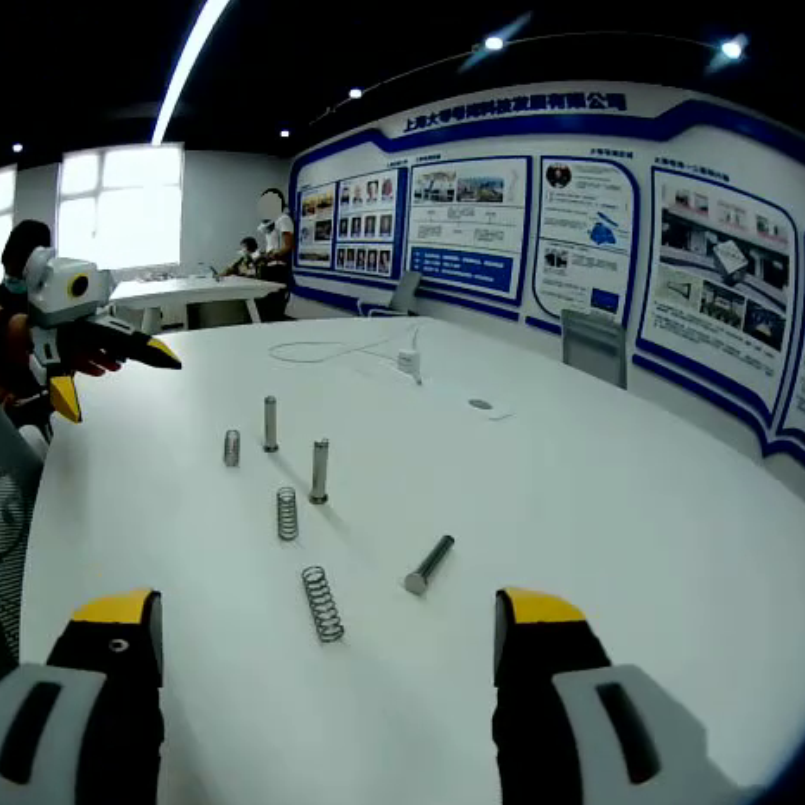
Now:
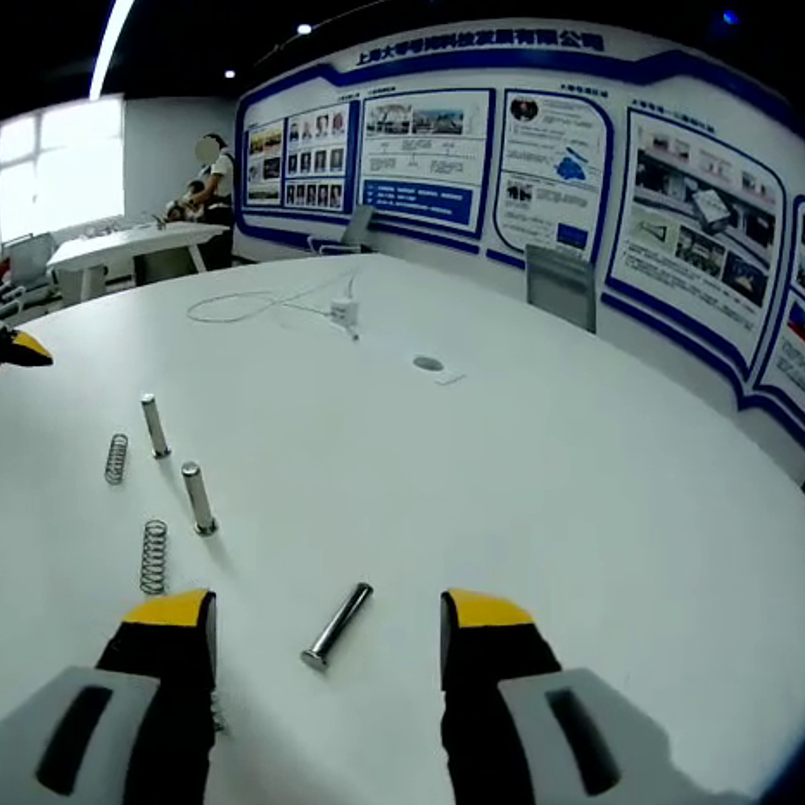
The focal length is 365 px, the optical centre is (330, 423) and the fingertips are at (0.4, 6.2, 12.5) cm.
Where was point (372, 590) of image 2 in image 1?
[454, 542]
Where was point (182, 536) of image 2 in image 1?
[298, 504]
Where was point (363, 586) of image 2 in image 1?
[448, 537]
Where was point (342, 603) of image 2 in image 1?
[434, 545]
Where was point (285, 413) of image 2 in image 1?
[371, 430]
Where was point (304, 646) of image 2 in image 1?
[407, 572]
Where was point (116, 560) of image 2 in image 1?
[240, 521]
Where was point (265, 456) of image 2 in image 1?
[358, 457]
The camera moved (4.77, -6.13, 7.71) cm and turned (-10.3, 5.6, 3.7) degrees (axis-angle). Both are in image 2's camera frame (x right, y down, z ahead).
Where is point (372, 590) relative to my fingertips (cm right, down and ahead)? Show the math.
Same point in image 1: (454, 542)
Lens distortion: small
Corrected for the turn = (454, 542) rotated by (10.3, -5.6, -3.7) degrees = (416, 464)
Parallax in y = 464 − 590 = -126 px
Pixels from centre = 464 − 423 = 41 px
Depth = (focal length × move down − pixels from centre × move ahead) / parallax = (365 × (-6.13) − 41 × 7.71) / (-126) = (-2237.45 − 316.11) / (-126) = -2553.56 / (-126) = 20.3 cm
Right of the camera ≈ 2.6 cm
Down from the camera ≈ 10.1 cm
Offset = (right, down, depth) − fingertips = (2.6, 10.1, 20.3) − (0.4, 6.2, 12.5) = (2.2, 3.9, 7.8) cm
Is that point where the fingertips would close? no
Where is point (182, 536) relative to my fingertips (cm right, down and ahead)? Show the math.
Same point in image 1: (298, 504)
Lens distortion: too large to triangulate
Estimated depth ≈ 22.9 cm
Right of the camera ≈ -10.2 cm
Down from the camera ≈ 7.8 cm
Offset = (right, down, depth) − fingertips = (-10.2, 7.8, 22.9) − (0.4, 6.2, 12.5) = (-10.6, 1.6, 10.4) cm
Is that point where the fingertips would close? no
